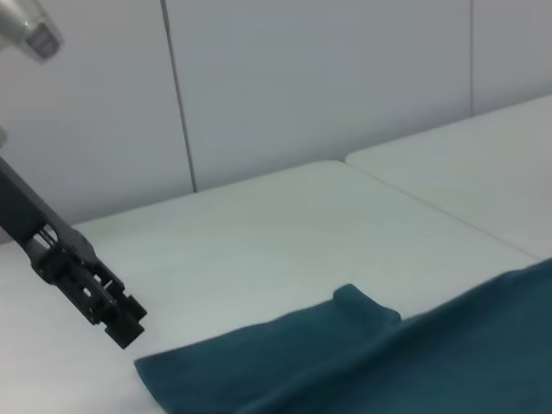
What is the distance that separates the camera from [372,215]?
2.502 feet

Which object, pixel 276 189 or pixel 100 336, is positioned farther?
pixel 276 189

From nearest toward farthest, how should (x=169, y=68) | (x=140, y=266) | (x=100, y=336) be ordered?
(x=100, y=336) → (x=140, y=266) → (x=169, y=68)

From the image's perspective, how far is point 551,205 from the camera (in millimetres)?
733

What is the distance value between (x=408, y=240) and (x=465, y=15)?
0.40m

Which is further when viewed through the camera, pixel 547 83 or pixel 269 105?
pixel 547 83

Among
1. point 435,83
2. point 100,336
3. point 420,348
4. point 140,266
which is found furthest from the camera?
point 435,83

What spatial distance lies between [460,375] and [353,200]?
0.33m

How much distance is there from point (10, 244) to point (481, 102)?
617 mm

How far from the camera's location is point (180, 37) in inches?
32.69

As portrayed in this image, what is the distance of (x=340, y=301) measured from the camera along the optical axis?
0.61 meters

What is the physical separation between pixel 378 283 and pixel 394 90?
393 millimetres

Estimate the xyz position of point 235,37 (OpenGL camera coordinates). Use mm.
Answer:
(-45, 188, -855)

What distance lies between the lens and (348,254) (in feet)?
2.26

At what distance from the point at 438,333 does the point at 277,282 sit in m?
0.16

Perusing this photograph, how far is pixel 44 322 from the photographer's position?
2.085ft

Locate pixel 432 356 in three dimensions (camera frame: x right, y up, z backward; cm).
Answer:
(10.7, -10.2, -52.3)

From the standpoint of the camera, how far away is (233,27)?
0.85 metres

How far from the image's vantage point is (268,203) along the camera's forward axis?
2.698 feet

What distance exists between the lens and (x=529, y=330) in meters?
0.54

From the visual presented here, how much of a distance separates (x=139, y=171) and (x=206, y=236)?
0.15 meters

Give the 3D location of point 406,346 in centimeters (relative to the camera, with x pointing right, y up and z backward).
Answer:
(9.0, -9.7, -53.4)

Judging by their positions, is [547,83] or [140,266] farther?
[547,83]
